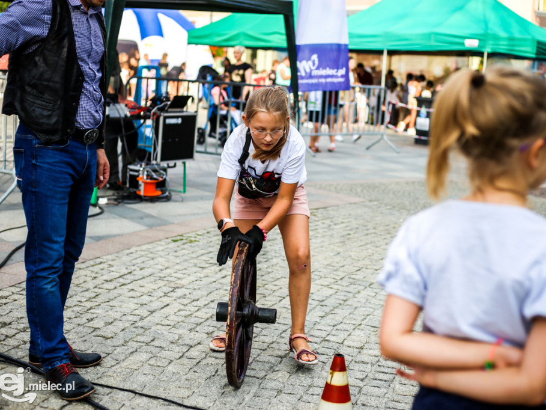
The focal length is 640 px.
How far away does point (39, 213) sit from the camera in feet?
9.21

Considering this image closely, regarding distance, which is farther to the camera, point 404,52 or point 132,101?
point 404,52

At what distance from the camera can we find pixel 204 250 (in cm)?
552

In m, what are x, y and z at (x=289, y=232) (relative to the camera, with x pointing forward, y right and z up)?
(3.42, 0.09, -0.15)

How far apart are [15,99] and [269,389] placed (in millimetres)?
1781

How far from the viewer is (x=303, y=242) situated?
133 inches

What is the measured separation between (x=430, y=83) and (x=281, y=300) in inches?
563

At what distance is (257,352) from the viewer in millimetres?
3528

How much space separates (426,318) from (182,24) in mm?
18355

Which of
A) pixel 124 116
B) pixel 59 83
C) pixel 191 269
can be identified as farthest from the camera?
pixel 124 116

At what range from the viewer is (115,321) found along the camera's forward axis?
12.5 feet

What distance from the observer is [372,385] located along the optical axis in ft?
10.5

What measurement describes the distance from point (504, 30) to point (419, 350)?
15365 mm

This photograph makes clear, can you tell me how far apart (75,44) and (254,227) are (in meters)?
1.15

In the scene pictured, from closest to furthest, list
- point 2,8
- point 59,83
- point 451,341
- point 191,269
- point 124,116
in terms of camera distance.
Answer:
point 451,341 < point 59,83 < point 191,269 < point 124,116 < point 2,8

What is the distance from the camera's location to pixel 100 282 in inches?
177

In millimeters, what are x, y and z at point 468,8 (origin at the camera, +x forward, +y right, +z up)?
(15488, 4780, 4802)

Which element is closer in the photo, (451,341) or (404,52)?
(451,341)

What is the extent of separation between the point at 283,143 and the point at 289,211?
16.8 inches

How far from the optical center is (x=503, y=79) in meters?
1.31

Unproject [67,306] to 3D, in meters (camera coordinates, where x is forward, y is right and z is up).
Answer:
(3.99, -1.28, -0.64)

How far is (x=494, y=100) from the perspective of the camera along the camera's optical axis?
1.30 meters

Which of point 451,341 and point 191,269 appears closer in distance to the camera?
point 451,341
